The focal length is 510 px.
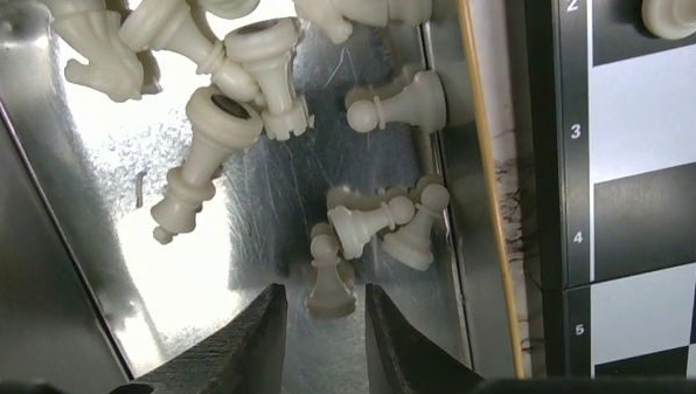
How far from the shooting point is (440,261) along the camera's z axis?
0.532 feet

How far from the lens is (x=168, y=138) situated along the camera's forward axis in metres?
0.14

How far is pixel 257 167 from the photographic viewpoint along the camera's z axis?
0.484 ft

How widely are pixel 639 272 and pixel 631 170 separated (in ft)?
0.11

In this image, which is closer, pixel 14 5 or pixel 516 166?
pixel 14 5

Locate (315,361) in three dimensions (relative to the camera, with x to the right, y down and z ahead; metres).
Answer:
(-0.011, 0.057, 0.173)

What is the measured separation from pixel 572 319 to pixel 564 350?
12 mm

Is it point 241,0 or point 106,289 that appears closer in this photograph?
point 241,0

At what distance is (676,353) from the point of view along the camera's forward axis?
0.16 m

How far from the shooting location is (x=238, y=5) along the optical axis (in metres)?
0.12

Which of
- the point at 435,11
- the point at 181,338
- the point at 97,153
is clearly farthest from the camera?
the point at 181,338

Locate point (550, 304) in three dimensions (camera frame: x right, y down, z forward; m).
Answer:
(0.063, 0.034, 0.155)

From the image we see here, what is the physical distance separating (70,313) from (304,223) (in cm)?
7.4

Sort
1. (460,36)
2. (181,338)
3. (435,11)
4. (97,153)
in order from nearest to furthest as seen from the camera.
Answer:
(460,36) < (435,11) < (97,153) < (181,338)

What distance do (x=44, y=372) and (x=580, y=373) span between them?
0.530 ft

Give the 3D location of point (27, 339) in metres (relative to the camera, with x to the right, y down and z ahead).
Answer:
(-0.082, 0.036, 0.126)

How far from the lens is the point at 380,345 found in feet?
0.31

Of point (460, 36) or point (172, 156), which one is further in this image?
point (172, 156)

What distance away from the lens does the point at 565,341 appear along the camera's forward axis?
15.9 cm

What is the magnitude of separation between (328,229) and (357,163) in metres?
0.02

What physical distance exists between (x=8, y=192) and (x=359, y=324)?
0.358 ft

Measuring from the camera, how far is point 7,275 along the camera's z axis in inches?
4.91

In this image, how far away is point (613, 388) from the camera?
33 mm
